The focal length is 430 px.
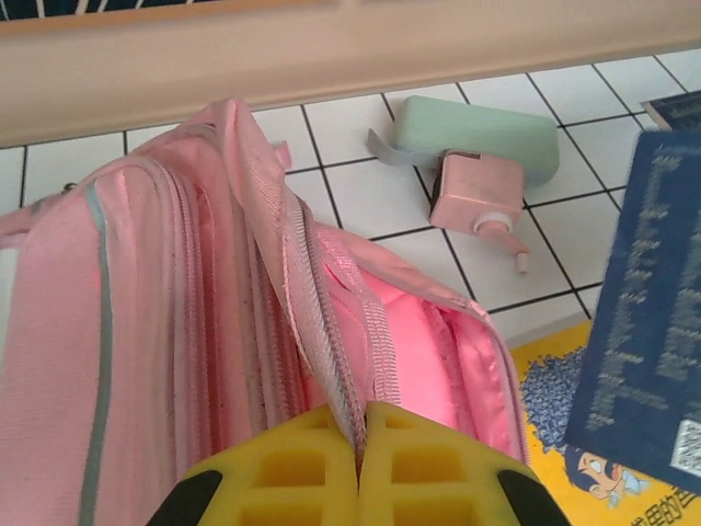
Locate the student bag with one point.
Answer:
[144,362]

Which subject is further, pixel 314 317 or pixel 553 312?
pixel 553 312

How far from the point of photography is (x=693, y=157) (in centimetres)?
22.5

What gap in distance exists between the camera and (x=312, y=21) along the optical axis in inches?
17.95

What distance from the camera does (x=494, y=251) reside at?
430mm

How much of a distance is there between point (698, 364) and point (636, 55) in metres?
0.56

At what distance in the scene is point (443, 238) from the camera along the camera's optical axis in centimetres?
43.4

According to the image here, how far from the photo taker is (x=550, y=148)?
17.22 inches

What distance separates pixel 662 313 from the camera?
0.754 feet

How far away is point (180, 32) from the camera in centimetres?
42.8

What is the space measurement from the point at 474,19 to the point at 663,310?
1.376ft

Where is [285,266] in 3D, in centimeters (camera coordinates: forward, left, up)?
(8.3, 1.2, 0.0)

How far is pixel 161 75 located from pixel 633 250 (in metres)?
0.46

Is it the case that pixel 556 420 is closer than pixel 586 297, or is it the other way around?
pixel 556 420

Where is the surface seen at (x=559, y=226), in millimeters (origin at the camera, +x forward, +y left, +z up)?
(449, -219, 41)

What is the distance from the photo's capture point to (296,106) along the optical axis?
510mm

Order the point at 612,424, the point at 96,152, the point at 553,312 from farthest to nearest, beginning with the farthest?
the point at 96,152 > the point at 553,312 > the point at 612,424

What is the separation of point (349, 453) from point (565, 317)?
1.274 ft
